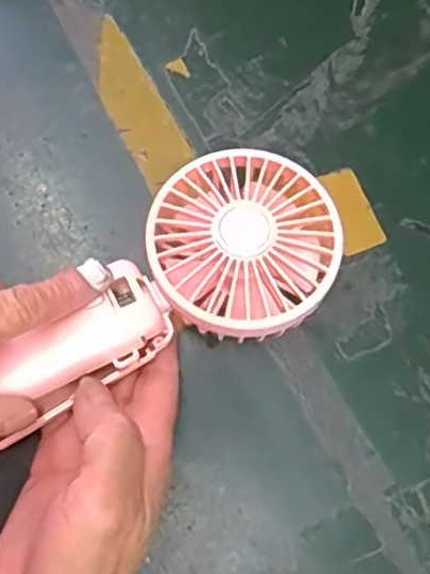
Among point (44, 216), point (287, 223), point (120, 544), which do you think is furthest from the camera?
point (44, 216)

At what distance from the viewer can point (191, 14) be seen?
14.39 inches

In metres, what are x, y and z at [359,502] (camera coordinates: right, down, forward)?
(0.068, 0.100, 0.339)

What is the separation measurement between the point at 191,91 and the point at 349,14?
0.343 ft

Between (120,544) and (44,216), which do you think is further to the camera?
(44,216)

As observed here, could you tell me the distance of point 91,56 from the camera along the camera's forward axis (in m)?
0.36

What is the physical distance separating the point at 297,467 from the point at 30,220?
7.14 inches

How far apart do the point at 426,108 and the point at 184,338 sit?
185 mm

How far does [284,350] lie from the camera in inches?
13.67

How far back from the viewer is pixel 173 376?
305 millimetres

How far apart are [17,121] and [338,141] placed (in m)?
0.17

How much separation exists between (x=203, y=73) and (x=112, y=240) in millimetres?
108

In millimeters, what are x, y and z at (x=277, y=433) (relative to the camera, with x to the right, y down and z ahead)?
(30, 69, 341)

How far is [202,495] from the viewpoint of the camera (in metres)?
0.34

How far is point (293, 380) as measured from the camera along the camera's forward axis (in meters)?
0.34

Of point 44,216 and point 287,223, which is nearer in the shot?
point 287,223

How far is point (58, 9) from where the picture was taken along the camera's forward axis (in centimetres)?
36.0

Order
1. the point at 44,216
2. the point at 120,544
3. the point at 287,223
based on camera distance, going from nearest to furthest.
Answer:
1. the point at 120,544
2. the point at 287,223
3. the point at 44,216

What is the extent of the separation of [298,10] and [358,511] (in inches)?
10.54

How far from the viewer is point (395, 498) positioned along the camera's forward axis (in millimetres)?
341

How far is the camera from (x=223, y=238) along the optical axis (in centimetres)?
30.2

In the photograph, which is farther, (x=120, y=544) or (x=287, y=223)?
(x=287, y=223)

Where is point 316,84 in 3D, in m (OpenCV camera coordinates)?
(0.057, -0.115, 0.368)
